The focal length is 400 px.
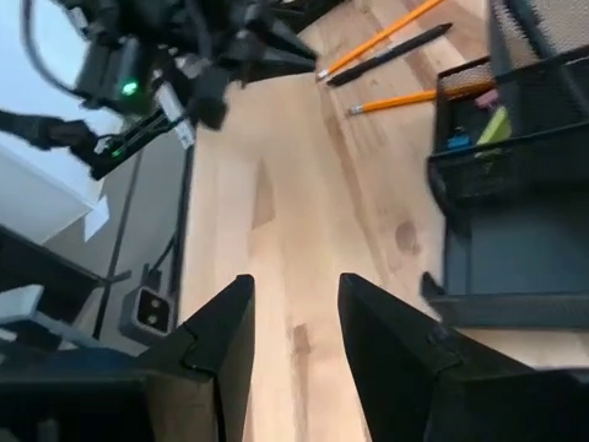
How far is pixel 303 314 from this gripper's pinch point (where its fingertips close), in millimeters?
230

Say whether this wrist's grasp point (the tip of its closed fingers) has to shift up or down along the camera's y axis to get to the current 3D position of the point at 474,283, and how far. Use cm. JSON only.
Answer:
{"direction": "down", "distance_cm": 2.2}

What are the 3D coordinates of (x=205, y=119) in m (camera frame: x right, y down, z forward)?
(-0.085, -0.096, 0.374)

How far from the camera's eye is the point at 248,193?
470 millimetres

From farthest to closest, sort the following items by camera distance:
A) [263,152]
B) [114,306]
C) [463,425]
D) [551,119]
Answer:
[114,306], [263,152], [551,119], [463,425]

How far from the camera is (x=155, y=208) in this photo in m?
2.41

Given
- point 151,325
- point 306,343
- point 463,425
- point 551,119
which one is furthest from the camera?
point 151,325

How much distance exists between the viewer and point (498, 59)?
0.23 metres

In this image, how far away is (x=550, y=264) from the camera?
0.825 ft

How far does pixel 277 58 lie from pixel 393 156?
5.97 inches

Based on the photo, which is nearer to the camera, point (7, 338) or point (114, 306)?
point (7, 338)

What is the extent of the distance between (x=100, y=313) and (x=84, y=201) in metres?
1.15

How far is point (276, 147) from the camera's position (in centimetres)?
48.8

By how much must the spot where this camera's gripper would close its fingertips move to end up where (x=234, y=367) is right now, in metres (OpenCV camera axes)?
(-0.012, 0.007, -0.042)

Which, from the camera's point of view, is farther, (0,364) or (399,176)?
(0,364)

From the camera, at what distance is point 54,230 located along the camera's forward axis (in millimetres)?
2932

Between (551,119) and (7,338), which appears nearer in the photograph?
(551,119)

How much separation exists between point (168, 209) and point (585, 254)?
2250 mm

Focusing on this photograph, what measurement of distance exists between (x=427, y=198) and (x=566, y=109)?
0.12 metres

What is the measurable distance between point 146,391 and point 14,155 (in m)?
3.17

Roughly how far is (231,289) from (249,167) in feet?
1.37

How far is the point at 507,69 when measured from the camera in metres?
0.22

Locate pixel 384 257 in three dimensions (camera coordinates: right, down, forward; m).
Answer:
(0.070, 0.029, 0.320)

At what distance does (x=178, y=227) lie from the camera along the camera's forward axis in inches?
20.16

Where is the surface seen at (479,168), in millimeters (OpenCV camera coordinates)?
(124, -35, 278)

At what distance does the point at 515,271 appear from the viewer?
260 mm

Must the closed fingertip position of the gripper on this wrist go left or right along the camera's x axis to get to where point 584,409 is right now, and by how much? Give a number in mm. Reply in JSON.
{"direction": "right", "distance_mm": 24}
